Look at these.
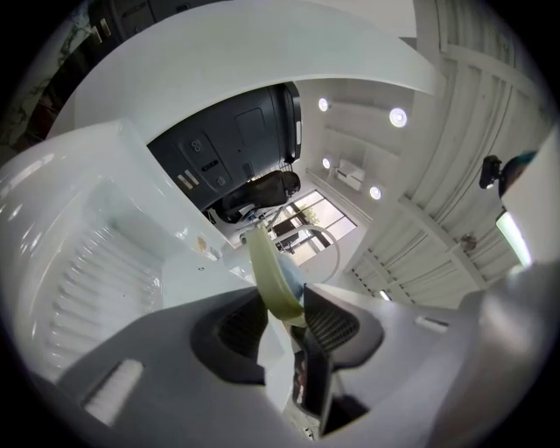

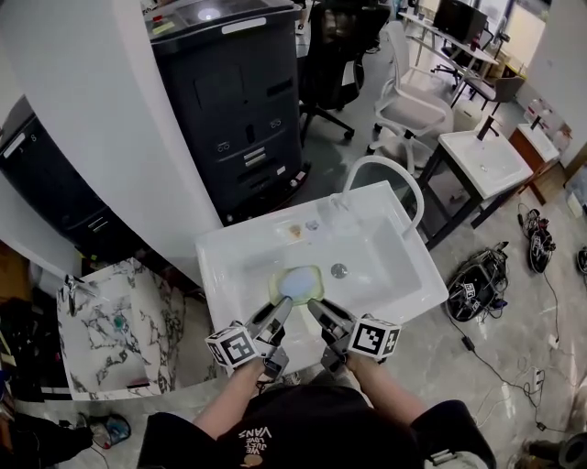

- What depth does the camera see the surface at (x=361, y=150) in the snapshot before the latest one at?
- approx. 427.9 cm
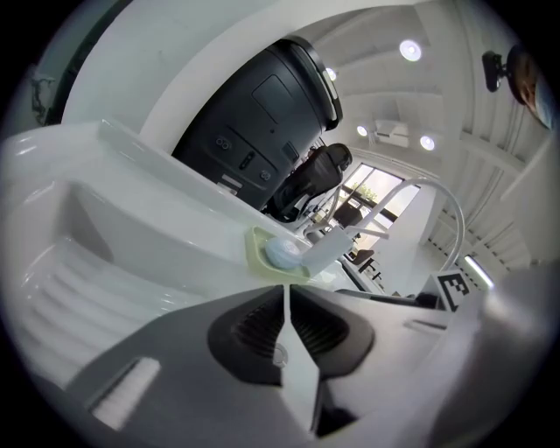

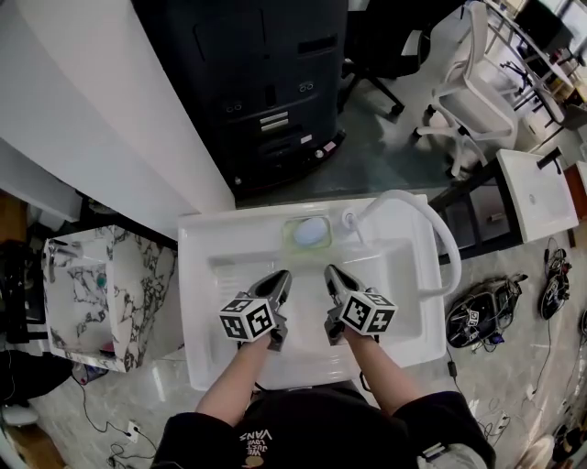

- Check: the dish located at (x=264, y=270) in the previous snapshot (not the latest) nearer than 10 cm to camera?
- no
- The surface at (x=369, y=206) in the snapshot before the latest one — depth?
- approx. 475.5 cm
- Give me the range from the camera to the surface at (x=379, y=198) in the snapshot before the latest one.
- approx. 459.5 cm
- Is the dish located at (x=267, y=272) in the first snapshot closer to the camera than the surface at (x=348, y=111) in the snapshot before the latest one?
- yes
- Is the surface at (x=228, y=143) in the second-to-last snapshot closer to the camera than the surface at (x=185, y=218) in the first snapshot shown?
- no
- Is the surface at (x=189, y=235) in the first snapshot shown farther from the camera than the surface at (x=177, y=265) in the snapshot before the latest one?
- yes
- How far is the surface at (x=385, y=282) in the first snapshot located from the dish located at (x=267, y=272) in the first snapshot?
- approx. 399.2 cm
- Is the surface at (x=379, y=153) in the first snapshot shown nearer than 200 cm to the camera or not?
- no
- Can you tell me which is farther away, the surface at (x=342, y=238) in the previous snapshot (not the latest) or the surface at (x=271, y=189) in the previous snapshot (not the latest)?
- the surface at (x=271, y=189) in the previous snapshot (not the latest)
